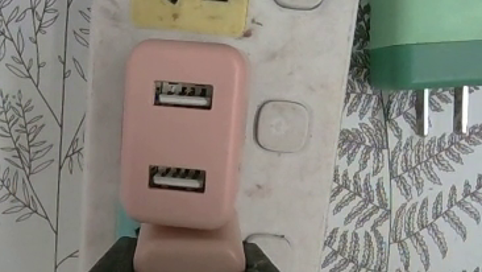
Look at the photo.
Should I advise someone starting from the dusty-pink two-port USB plug at 185,86 to search to the left in the image for the white power strip at 296,49?
=> No.
Supposing the image were spun a quarter turn four times, would the white power strip at 296,49 lie to the left or right of the dusty-pink two-port USB plug at 185,86?
=> Right.
